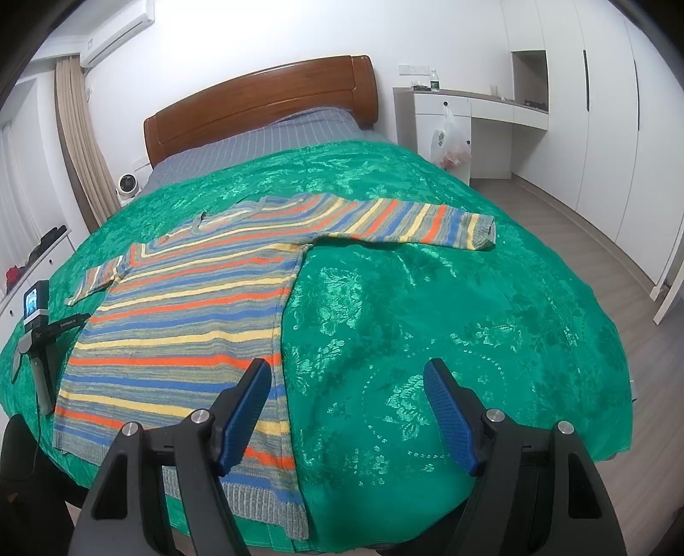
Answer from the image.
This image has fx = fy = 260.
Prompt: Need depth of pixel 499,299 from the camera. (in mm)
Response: 203

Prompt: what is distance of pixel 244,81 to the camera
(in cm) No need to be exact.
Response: 128

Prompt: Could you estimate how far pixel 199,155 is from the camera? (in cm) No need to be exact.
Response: 130

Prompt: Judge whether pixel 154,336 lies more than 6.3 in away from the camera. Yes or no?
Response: yes

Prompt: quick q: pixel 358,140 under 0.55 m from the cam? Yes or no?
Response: no

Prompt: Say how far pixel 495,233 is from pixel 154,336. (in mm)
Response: 426

